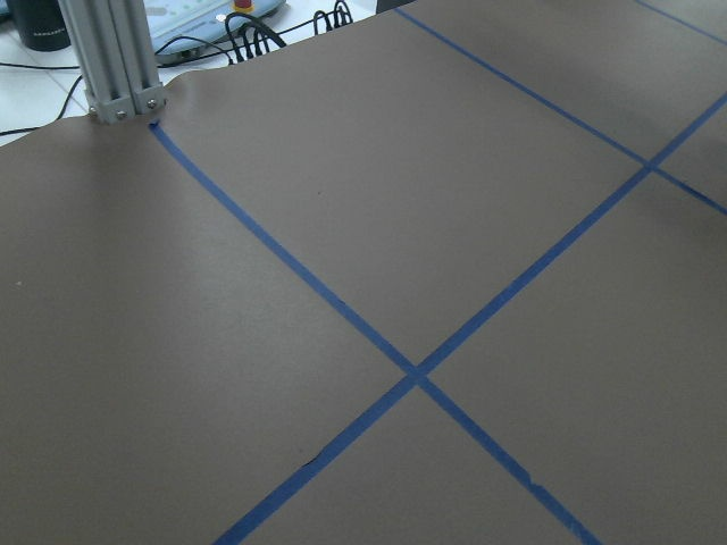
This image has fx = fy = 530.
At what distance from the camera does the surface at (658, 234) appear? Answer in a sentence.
The surface at (658, 234) lies at roughly 518 mm from the camera.

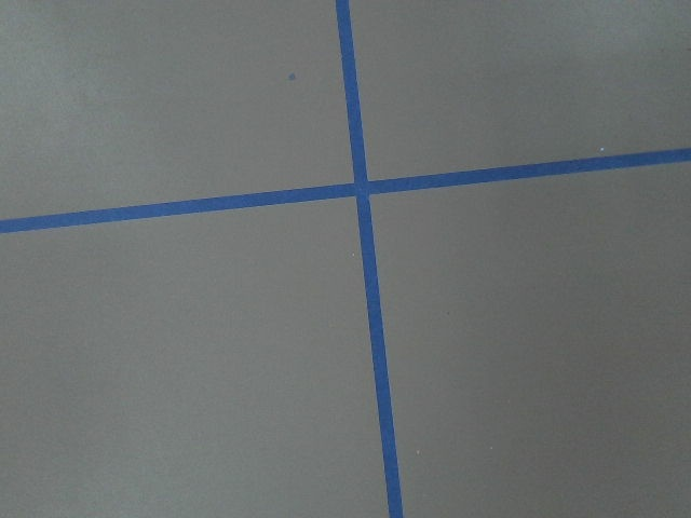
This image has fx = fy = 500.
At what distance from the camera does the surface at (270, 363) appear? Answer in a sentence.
The surface at (270, 363) lies at roughly 374 mm from the camera.

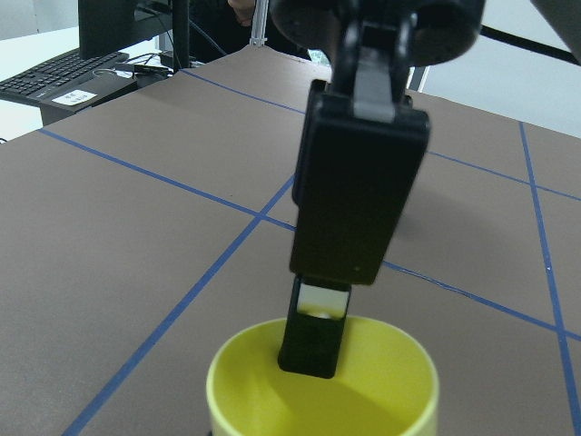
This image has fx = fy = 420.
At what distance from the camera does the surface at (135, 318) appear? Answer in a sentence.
The surface at (135, 318) lies at roughly 416 mm from the camera.

